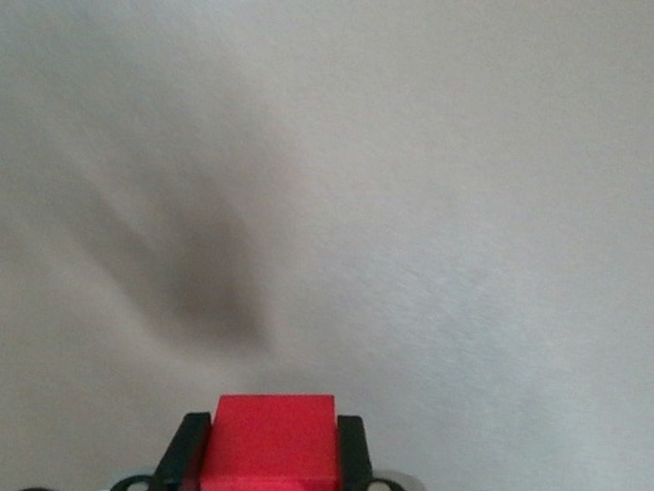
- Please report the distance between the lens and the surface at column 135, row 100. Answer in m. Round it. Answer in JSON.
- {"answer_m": 0.19}
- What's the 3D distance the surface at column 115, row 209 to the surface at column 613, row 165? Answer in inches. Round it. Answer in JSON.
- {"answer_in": 7}
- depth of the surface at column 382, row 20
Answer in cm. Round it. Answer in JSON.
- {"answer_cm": 19}
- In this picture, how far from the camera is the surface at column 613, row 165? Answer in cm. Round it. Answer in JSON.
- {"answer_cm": 21}
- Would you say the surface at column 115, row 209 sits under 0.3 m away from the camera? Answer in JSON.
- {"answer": true}
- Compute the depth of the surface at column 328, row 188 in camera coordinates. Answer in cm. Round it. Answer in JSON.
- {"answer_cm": 20}
